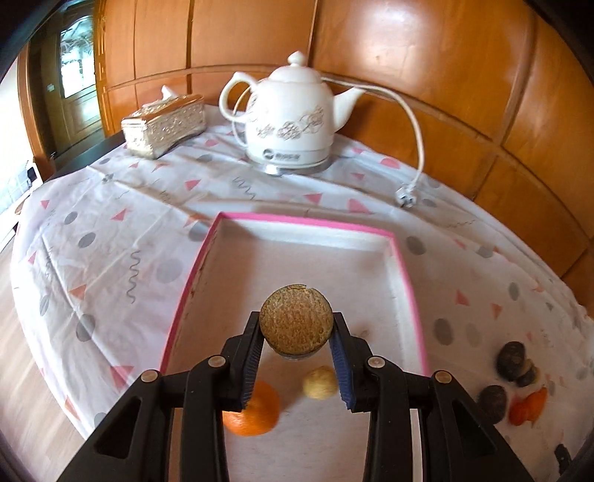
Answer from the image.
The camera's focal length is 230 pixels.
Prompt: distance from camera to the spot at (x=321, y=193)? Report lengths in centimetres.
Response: 30.4 cm

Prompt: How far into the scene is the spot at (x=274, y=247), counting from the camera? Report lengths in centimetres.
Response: 23.4 cm

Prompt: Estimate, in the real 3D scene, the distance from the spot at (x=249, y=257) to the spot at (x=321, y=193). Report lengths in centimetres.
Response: 14.6 cm

